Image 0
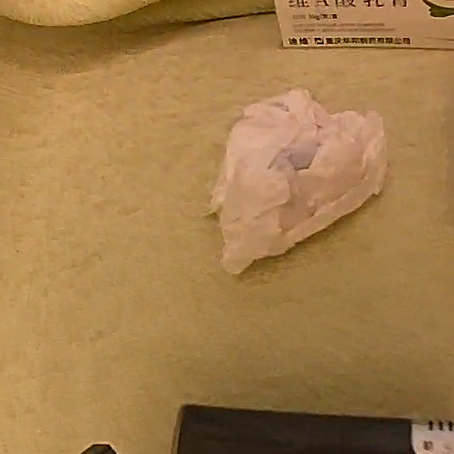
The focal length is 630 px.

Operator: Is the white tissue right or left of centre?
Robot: Right.
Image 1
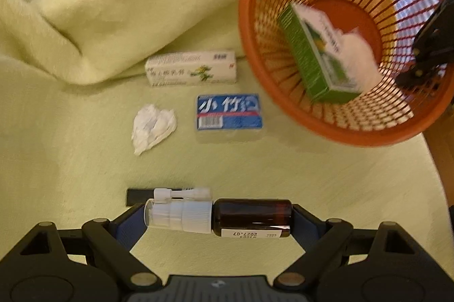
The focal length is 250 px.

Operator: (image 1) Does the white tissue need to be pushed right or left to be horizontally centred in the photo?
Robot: Right.
